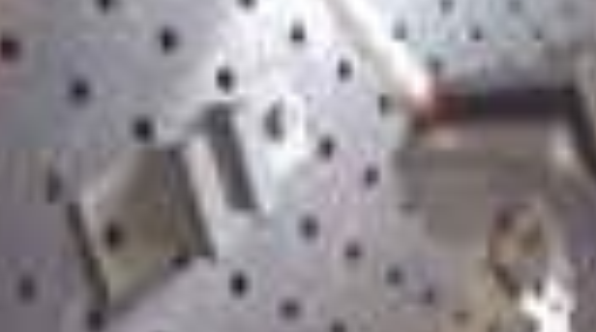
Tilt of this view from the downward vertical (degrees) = 37
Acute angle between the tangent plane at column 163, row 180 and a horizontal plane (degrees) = 87
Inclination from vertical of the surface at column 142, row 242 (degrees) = 87
